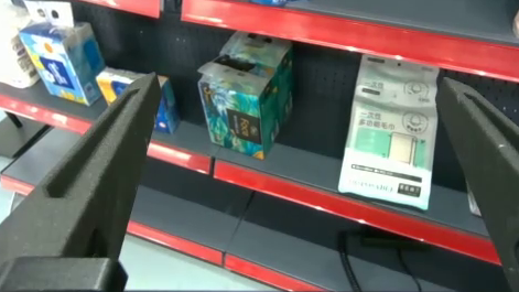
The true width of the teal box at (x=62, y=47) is 15.4 cm.
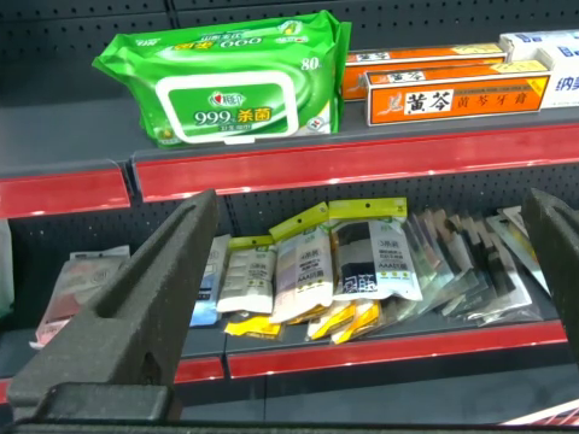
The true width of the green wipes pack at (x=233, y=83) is 10.6 cm.
